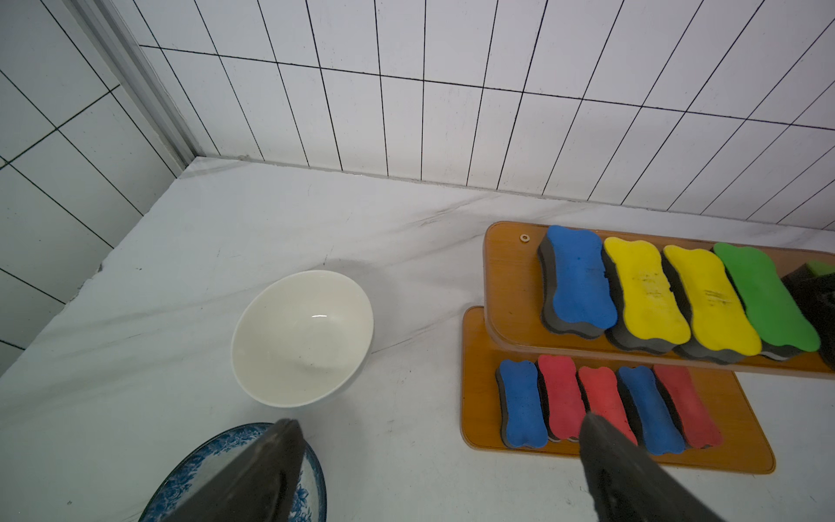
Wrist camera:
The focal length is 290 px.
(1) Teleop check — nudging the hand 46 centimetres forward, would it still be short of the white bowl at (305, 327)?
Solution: nope
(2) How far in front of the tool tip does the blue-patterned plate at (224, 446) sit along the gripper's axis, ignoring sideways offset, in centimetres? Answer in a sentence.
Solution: Only counting the approach direction, the blue-patterned plate at (224, 446) is forward of the fingertip plane by 7.5 centimetres.
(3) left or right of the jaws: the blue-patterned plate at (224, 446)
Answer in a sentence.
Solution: With the gripper as reference, the blue-patterned plate at (224, 446) sits to the left.
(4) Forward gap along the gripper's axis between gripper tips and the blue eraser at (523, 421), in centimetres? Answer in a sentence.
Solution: Only counting the approach direction, the blue eraser at (523, 421) is forward of the fingertip plane by 10.6 centimetres.
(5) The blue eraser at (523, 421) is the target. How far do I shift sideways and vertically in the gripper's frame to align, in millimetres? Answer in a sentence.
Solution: The alignment correction needed for the blue eraser at (523, 421) in the gripper's frame is 79 millimetres right and 141 millimetres down.
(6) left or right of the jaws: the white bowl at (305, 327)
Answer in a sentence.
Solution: In this image, the white bowl at (305, 327) sits on the gripper's left.
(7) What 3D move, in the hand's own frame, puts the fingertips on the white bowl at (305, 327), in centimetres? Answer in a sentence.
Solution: In the end effector's frame, the offset from the fingertips to the white bowl at (305, 327) is 13.3 centimetres left, 10.9 centimetres down and 18.5 centimetres forward.
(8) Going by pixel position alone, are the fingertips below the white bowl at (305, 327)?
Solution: Yep.
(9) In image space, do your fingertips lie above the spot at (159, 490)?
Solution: Yep.
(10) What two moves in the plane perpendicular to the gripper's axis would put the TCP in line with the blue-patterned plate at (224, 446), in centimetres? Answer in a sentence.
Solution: The in-plane displacement from the gripper axis to the blue-patterned plate at (224, 446) amounts to 15.6 centimetres left and 12.6 centimetres down.
